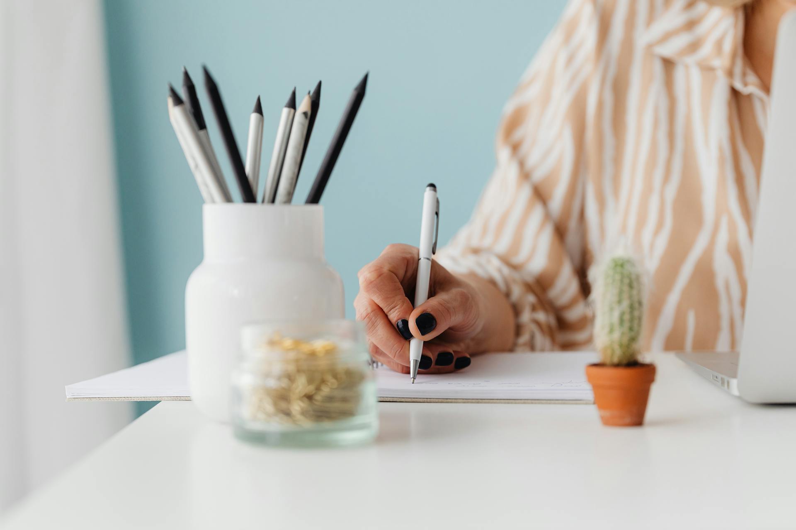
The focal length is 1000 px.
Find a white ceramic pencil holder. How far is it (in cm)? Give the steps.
Pixel: (252, 287)
Edges: (192, 398), (300, 205)
Span in the image = √((300 − 192)² + (398 − 205)²) = 221 px
Real span ≈ 12.1 cm
Depth = focal length × real span ÷ span in the image = 1000 × 12.1 ÷ 221 = 54.8 cm
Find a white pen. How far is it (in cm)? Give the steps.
Pixel: (425, 265)
Edges: (412, 381), (433, 184)
Span in the image = √((433 − 412)² + (381 − 184)²) = 198 px
Real span ≈ 13.7 cm
Depth = focal length × real span ÷ span in the image = 1000 × 13.7 ÷ 198 = 69.2 cm
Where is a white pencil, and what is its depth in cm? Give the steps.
Pixel: (205, 135)
Edges: (182, 68), (225, 202)
Span in the image = √((225 − 182)² + (202 − 68)²) = 141 px
Real span ≈ 7.6 cm
Depth = focal length × real span ÷ span in the image = 1000 × 7.6 ÷ 141 = 53.9 cm
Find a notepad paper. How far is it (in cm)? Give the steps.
Pixel: (388, 383)
Edges: (66, 387), (583, 379)
Span in the image = √((583 − 66)² + (387 − 379)²) = 517 px
Real span ≈ 34.2 cm
Depth = focal length × real span ÷ span in the image = 1000 × 34.2 ÷ 517 = 66.2 cm
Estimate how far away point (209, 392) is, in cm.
55.4
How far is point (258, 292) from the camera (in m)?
0.543
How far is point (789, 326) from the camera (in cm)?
56.5
